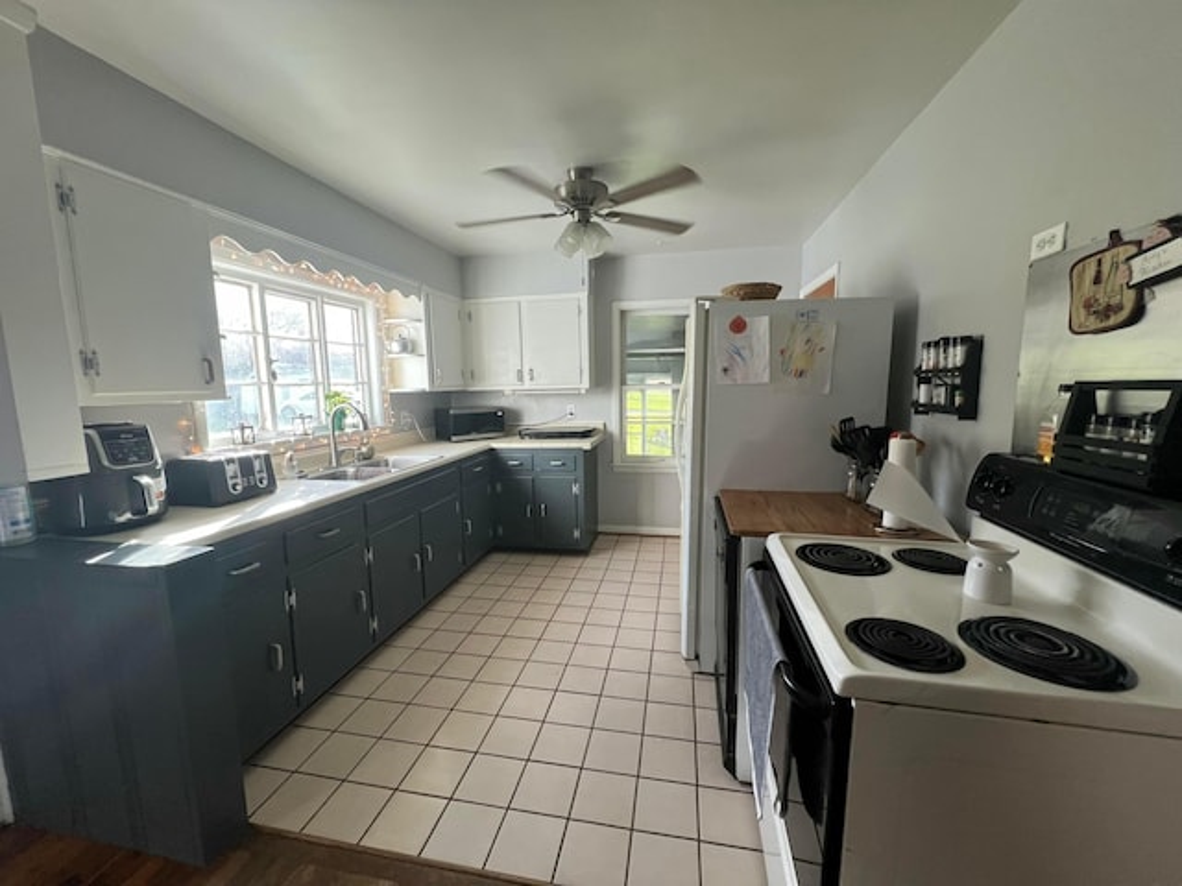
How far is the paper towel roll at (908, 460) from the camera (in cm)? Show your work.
Edge pixels: (905, 431), (895, 530)
Real size ≈ 32.3 cm
Size in pixels = √((905 − 895)² + (530 − 431)²) = 100 px
Focal length ≈ 490 px
Distance = focal length × real size ÷ size in pixels = 490 × 32.3 ÷ 100 = 158.3 cm
